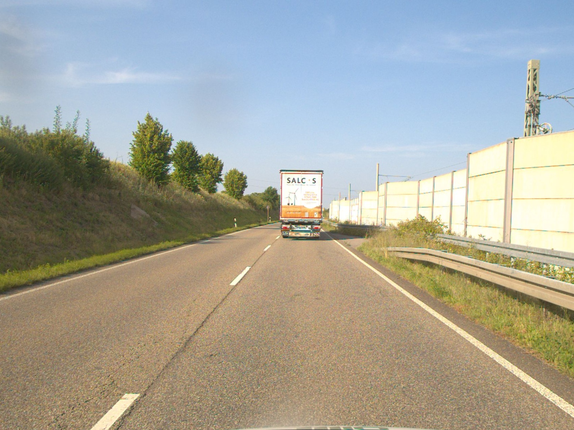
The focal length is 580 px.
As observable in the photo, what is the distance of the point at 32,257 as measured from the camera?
17.9m

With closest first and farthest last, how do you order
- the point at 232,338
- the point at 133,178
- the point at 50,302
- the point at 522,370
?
the point at 522,370, the point at 232,338, the point at 50,302, the point at 133,178

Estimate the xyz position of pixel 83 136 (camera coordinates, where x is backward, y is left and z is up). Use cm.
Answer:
(-3373, 1169, 428)

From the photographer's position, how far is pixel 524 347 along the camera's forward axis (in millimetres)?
6777

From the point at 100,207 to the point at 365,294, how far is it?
72.6ft

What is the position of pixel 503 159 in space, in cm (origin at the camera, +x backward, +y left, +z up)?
(-2099, -795, 193)

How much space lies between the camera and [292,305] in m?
9.83

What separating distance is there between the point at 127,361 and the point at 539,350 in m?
4.50

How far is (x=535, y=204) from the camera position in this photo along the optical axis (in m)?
18.5

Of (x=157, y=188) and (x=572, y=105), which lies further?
(x=157, y=188)

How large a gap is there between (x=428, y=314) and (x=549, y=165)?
11.3 meters

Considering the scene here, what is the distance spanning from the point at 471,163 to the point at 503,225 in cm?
473

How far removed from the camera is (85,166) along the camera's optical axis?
30.8 m

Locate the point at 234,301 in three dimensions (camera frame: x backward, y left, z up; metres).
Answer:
(-10.32, 0.93, -1.46)

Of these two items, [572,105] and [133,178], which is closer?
[572,105]

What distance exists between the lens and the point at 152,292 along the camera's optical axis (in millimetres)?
11245

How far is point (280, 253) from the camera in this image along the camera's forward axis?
23005 mm

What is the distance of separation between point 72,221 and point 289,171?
1349cm

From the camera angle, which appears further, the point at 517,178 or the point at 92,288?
the point at 517,178

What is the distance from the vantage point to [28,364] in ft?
19.3

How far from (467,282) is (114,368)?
325 inches

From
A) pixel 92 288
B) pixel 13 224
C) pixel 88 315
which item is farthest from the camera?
pixel 13 224

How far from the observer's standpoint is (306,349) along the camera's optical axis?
667cm
